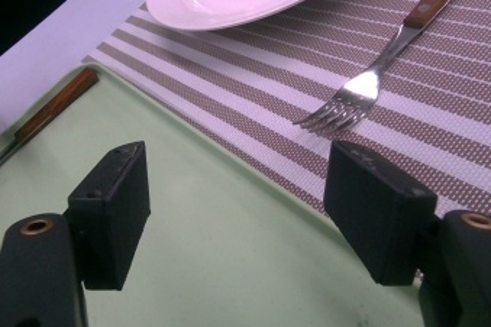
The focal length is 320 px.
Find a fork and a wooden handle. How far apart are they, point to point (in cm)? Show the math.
Fork: pixel (346, 109), depth ≈ 19.0 cm
Wooden handle: pixel (86, 78), depth ≈ 30.0 cm
Offset in the image plane ≈ 20.9 cm
Depth offset = 30.0 - 19.0 = 11.0 cm
Straight-line distance = sqrt(offset in the image plane^2 + depth offset^2) = sqrt(20.9^2 + 11.0^2) = 23.6 cm
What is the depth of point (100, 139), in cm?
26.1
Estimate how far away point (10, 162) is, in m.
0.29
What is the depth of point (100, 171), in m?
0.09
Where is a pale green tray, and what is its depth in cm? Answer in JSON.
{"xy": [248, 275], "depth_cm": 15.9}
